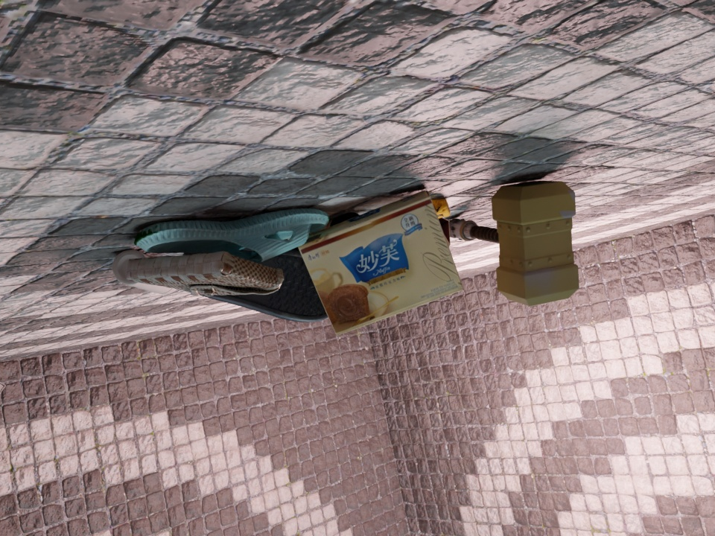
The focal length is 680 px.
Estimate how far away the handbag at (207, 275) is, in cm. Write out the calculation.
Edge pixels: (113, 270), (283, 274)
Physical size across the view ≈ 22.9 cm
Apparent size = √((283 − 113)² + (274 − 270)²) = 170 px
Depth = focal length × physical size / apparent size = 680 × 22.9 / 170 = 91.6 cm
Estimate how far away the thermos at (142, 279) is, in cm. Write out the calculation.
Edge pixels: (112, 271), (177, 289)
Physical size across the view ≈ 10.9 cm
Apparent size = √((177 − 112)² + (289 − 271)²) = 67 px
Depth = focal length × physical size / apparent size = 680 × 10.9 / 67 = 110.6 cm
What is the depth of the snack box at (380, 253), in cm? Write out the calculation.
Edge pixels: (314, 286), (446, 237)
Physical size across the view ≈ 21.1 cm
Apparent size = √((446 − 314)² + (286 − 237)²) = 141 px
Depth = focal length × physical size / apparent size = 680 × 21.1 / 141 = 101.8 cm
